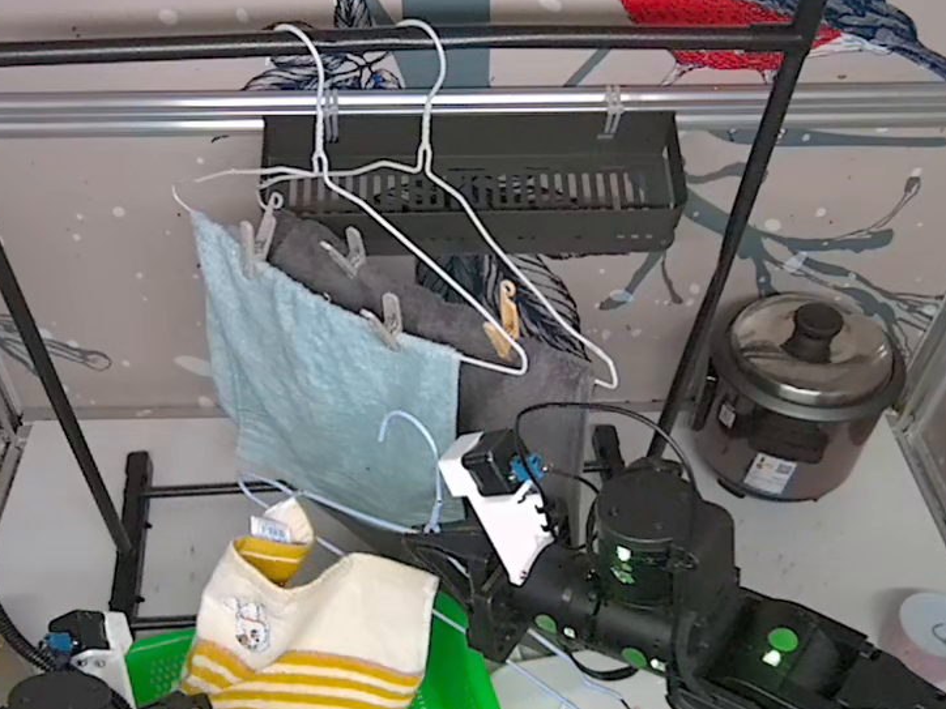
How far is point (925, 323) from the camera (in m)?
1.187
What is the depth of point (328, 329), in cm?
80.7
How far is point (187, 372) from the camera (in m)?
1.235
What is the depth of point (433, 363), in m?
0.763
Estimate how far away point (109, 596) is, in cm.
105.1
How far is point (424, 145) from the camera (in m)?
0.707
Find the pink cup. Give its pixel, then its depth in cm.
(945, 628), 95.7 cm
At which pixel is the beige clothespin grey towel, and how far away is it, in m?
(350, 263), 0.817 m
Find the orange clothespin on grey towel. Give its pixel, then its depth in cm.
(506, 302), 74.4 cm
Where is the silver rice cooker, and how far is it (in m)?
(801, 381), 1.016 m
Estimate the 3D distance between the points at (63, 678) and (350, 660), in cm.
26.5
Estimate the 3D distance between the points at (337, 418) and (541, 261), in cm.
39.5
